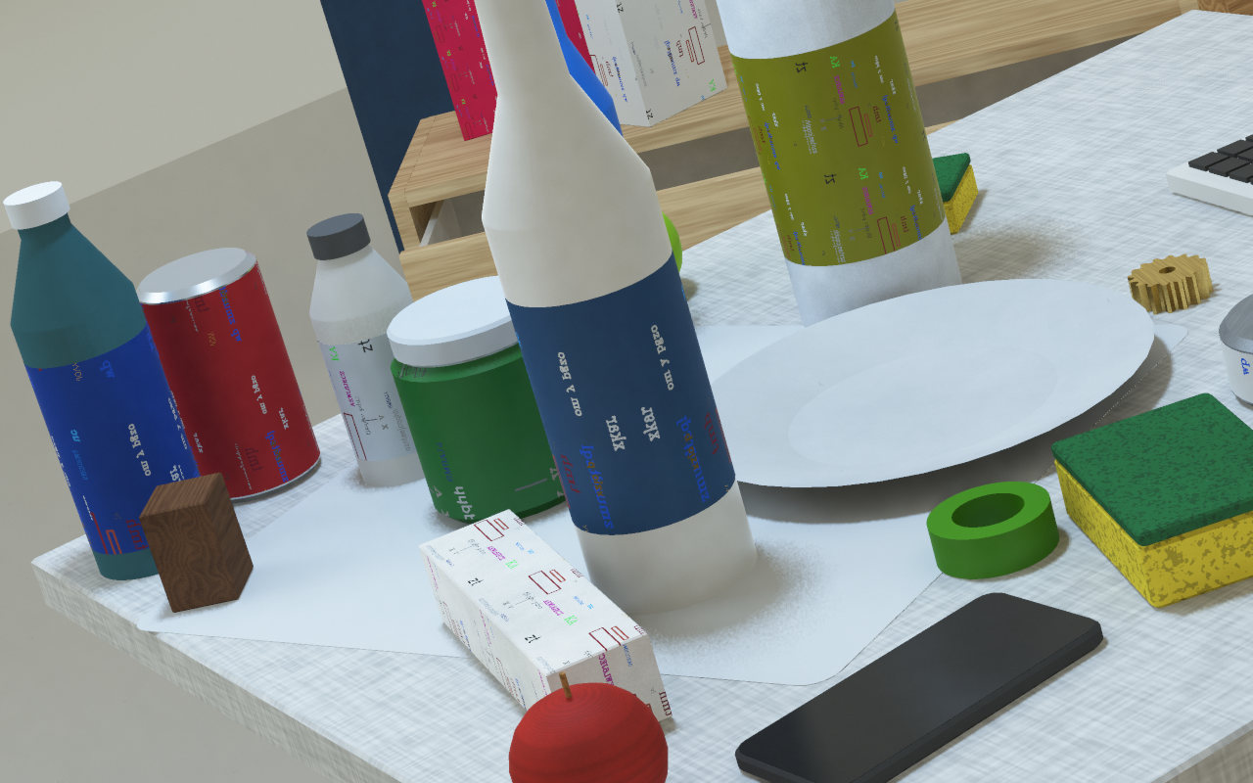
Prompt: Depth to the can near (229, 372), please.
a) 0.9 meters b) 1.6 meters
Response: b

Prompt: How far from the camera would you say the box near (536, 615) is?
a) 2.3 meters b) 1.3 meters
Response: b

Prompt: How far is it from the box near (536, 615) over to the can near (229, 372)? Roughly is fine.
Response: 0.4 meters.

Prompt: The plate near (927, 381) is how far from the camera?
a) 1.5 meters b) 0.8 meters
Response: a

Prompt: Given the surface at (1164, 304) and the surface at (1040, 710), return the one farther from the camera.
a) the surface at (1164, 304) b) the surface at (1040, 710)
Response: a

